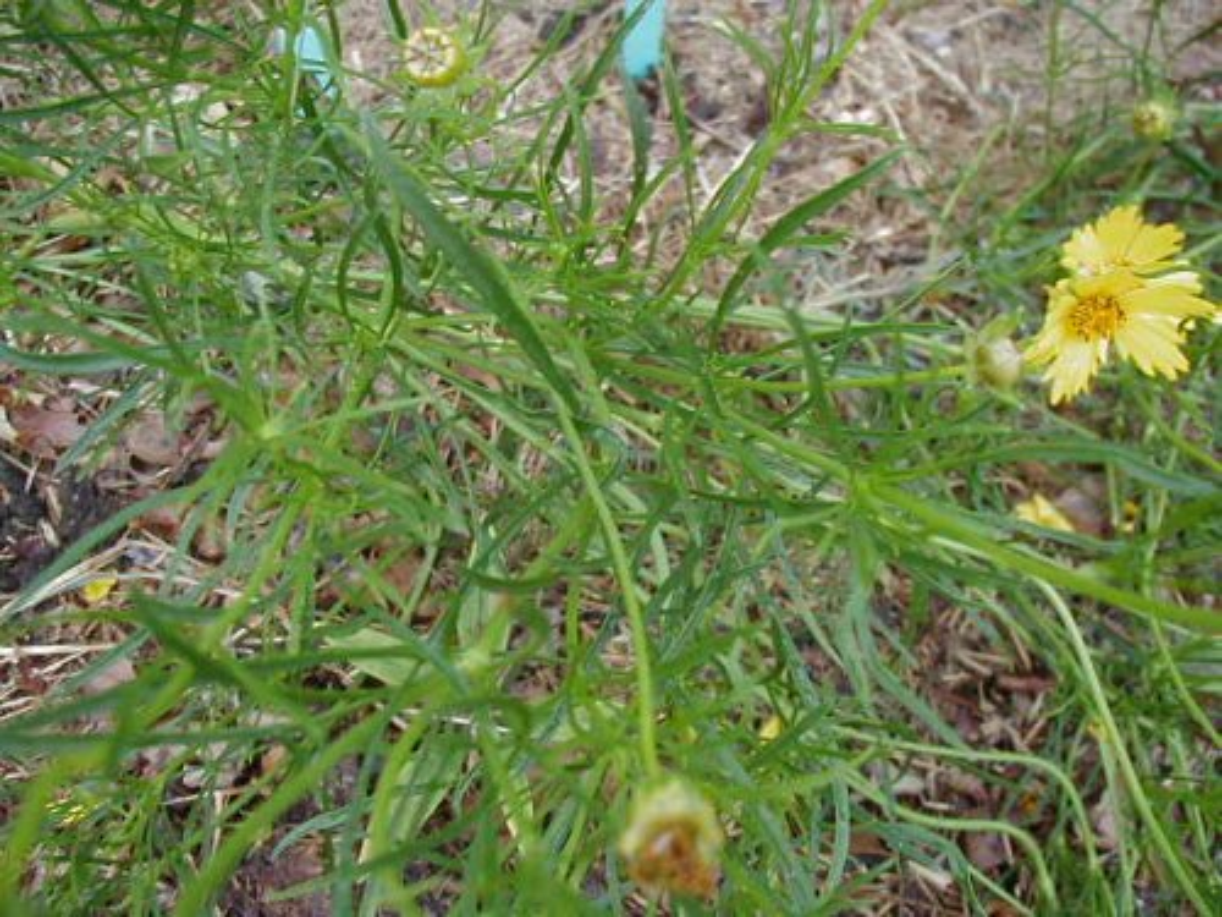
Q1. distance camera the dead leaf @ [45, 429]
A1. Depth: 75.7 cm.

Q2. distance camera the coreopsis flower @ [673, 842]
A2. Depth: 45.7 cm.

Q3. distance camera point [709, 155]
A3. Depth: 91.1 cm.

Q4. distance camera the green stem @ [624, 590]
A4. Depth: 48.7 cm.

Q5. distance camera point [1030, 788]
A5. Depth: 79.8 cm.

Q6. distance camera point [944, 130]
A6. Depth: 93.0 cm.

